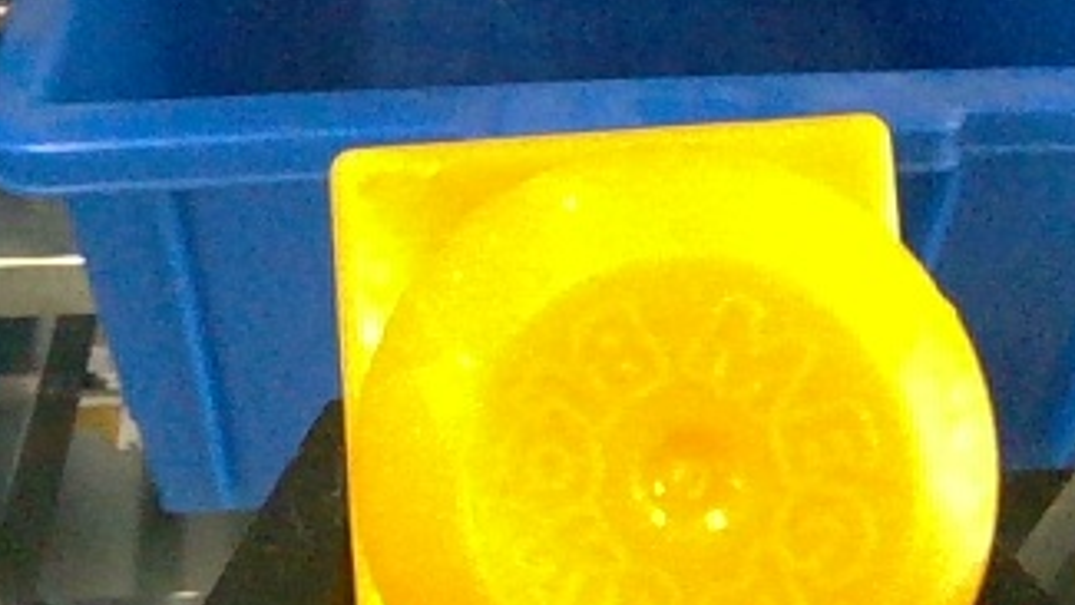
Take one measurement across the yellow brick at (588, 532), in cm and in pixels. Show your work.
True size: about 3.2 cm
Endpoints: (352, 545), (996, 512)
Apparent size = sqrt((996 - 352)^2 + (545 - 512)^2) = 645 px
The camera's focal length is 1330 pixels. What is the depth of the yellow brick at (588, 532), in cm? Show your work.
Distance from the camera = focal length * true size / apparent size = 1330 * 3.2 / 645 = 6.6 cm
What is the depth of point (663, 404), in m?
0.06
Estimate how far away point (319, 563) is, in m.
0.07
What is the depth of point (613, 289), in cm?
6.5
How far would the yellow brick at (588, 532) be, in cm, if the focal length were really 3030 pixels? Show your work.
Distance from the camera = focal length * true size / apparent size = 3030 * 3.2 / 645 = 15.0 cm
